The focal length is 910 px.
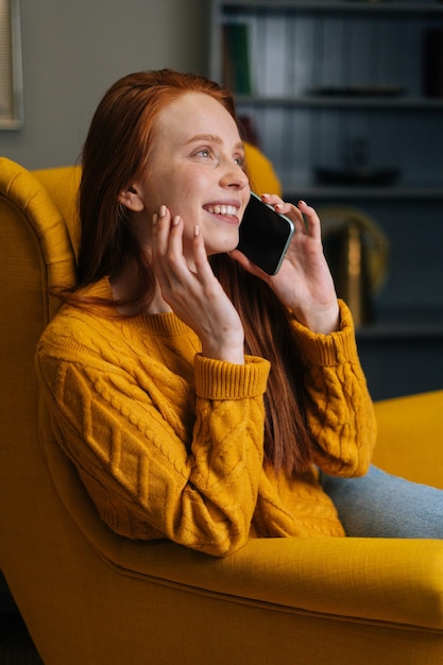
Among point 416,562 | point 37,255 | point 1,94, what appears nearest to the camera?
point 416,562

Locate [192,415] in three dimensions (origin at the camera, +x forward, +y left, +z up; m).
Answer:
(1.25, 0.04, -0.12)

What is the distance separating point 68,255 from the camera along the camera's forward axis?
1.33m

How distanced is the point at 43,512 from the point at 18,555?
95 millimetres

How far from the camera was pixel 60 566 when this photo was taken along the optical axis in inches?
52.9

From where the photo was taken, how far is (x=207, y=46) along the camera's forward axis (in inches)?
130

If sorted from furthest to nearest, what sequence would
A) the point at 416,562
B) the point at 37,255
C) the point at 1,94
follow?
1. the point at 1,94
2. the point at 37,255
3. the point at 416,562

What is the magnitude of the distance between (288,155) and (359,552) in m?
2.57

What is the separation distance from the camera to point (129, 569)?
4.20 feet

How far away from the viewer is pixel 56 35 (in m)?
3.20

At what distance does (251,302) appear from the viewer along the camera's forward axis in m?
1.50

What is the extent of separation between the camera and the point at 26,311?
4.36ft

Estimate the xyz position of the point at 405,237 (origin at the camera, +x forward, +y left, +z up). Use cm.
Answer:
(362, -73, 38)

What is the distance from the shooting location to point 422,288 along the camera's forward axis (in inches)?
145

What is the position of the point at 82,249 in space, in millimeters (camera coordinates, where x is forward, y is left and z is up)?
(1351, 207, 124)

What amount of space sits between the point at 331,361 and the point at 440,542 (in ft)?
1.19

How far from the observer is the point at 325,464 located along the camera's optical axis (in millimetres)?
1477

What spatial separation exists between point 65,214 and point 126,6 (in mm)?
2022

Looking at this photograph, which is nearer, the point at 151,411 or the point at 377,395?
the point at 151,411

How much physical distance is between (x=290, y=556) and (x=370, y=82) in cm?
265

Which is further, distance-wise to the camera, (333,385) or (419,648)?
(333,385)

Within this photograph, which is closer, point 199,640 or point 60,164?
point 199,640

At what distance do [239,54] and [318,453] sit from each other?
2.10 meters
